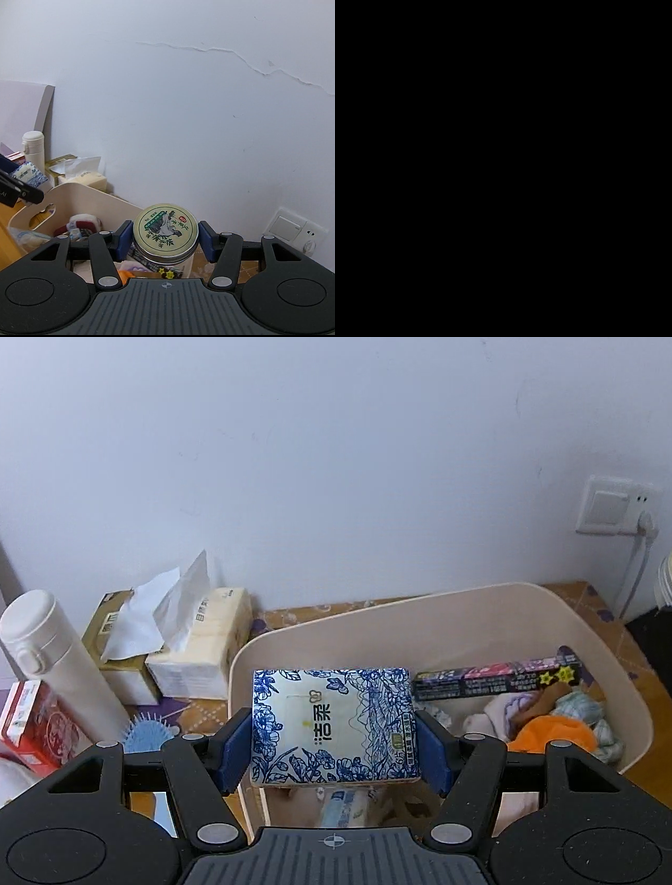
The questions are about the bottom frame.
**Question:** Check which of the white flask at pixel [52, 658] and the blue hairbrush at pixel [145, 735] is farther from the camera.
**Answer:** Looks like the blue hairbrush.

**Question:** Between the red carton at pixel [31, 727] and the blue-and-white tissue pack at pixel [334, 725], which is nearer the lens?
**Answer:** It looks like the blue-and-white tissue pack is nearer.

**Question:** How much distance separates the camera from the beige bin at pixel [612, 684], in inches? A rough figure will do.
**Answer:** 10 in or so.

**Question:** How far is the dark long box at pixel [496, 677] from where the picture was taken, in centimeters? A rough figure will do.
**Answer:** It's 32 cm away.

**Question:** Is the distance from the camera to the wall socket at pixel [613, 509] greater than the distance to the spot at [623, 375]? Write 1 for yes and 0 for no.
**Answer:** 1

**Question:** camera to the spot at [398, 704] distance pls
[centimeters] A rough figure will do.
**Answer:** 14 cm from the camera.

